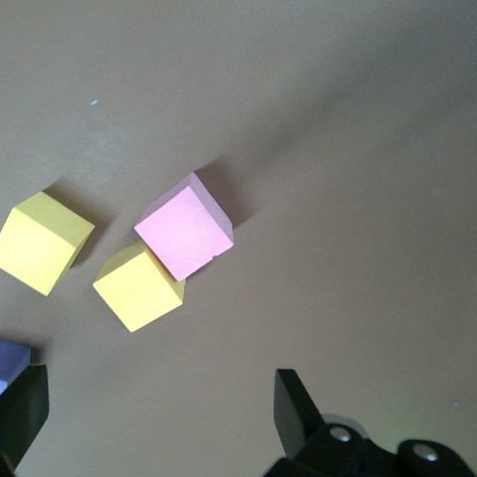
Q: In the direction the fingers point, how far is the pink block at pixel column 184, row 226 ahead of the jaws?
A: I'd say 164 millimetres.
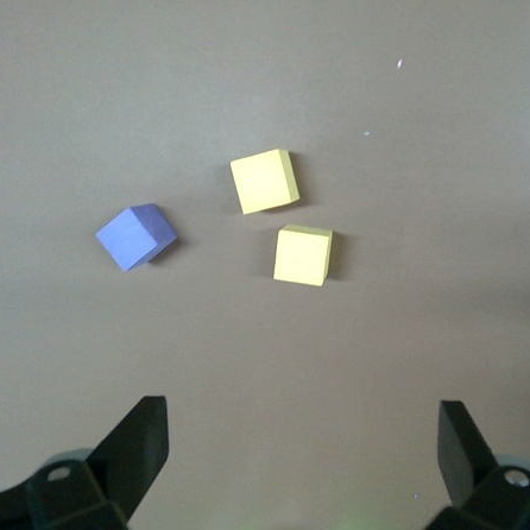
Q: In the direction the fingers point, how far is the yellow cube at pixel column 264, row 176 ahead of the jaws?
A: I'd say 386 millimetres.
